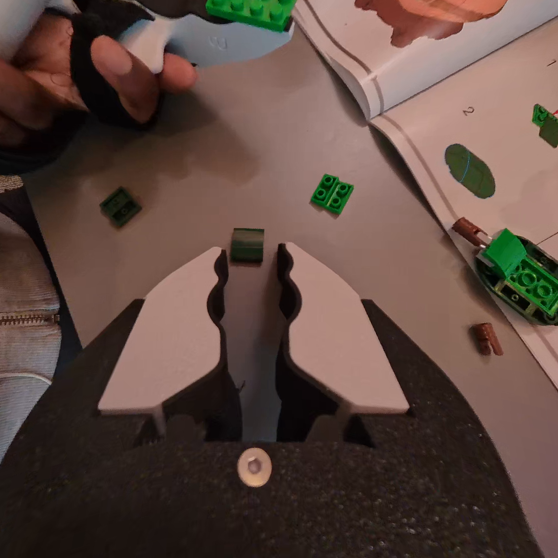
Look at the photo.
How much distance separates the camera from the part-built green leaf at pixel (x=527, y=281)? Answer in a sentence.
Looking through the camera, the part-built green leaf at pixel (x=527, y=281) is about 14.1 cm away.
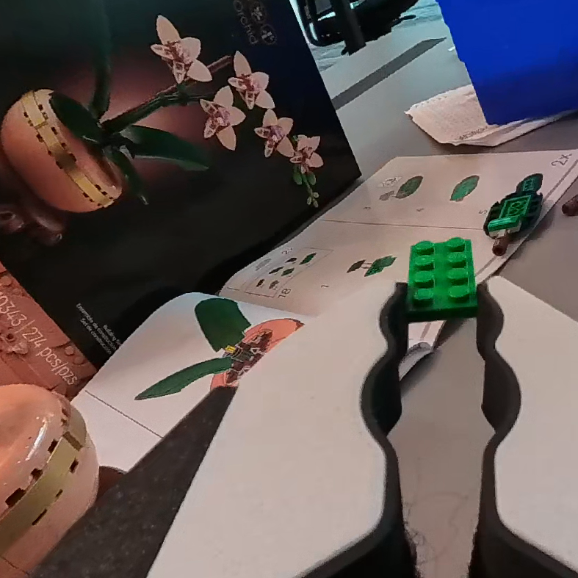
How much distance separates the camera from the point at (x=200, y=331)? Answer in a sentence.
Looking through the camera, the point at (x=200, y=331) is about 33.5 cm away.
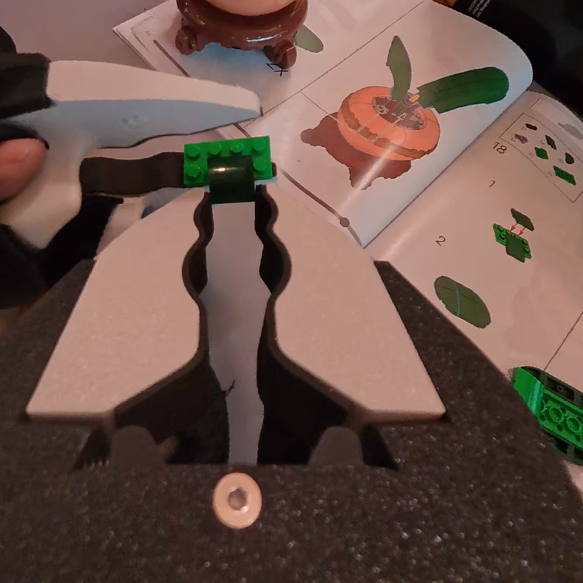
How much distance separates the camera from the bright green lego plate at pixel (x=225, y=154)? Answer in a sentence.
Looking through the camera, the bright green lego plate at pixel (x=225, y=154) is about 13.6 cm away.
